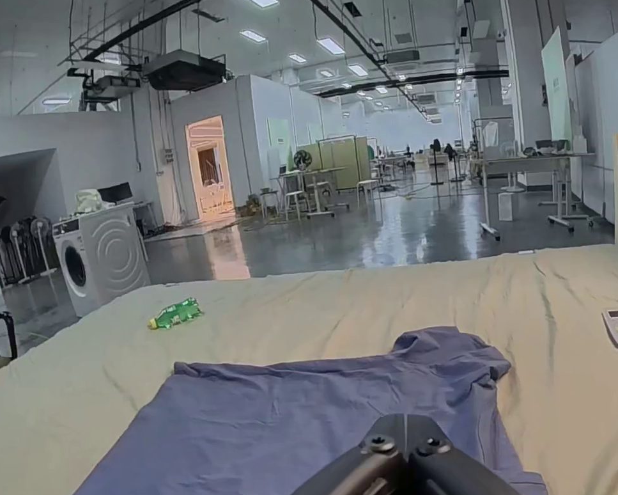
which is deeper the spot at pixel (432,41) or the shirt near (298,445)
The spot at pixel (432,41).

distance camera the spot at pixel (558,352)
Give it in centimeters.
About 50.4 centimeters.

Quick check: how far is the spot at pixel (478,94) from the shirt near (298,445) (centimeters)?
About 795.4 centimeters.

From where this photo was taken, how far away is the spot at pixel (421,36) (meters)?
About 7.229 meters.

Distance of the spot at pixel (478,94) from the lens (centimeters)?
About 667.1 centimeters.

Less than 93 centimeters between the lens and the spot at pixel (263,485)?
Yes.

